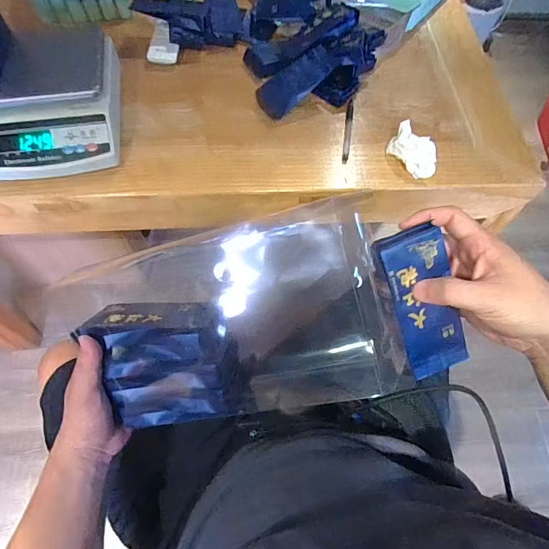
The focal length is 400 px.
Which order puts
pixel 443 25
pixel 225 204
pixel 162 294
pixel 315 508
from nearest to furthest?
1. pixel 315 508
2. pixel 225 204
3. pixel 443 25
4. pixel 162 294

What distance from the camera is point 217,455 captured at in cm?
50.1

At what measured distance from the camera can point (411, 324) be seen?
34.5 cm

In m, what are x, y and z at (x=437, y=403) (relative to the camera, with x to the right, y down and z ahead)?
(0.234, 0.186, 0.569)

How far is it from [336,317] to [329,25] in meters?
0.48

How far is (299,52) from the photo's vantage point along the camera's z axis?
656 millimetres

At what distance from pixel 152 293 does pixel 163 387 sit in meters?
0.92

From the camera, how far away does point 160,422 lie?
1.343 ft

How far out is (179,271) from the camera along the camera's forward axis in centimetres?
124.6

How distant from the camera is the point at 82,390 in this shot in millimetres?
374

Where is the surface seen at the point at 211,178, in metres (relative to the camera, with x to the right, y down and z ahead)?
(-0.094, -0.143, 0.592)

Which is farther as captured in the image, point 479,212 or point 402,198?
point 479,212

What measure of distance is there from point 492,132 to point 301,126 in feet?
1.08

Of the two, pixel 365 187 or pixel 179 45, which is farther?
pixel 179 45

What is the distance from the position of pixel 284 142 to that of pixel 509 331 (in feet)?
1.43

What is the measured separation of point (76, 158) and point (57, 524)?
44.7 cm

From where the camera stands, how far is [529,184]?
62.5 cm

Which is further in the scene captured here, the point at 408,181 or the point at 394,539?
the point at 408,181

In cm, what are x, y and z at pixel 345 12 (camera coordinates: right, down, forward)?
(11.7, -42.9, 65.0)

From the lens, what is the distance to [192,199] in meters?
0.59

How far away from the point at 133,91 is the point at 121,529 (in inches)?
25.53

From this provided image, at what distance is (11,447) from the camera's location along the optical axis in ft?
3.46

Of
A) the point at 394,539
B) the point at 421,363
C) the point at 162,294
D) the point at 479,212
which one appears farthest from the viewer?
the point at 162,294
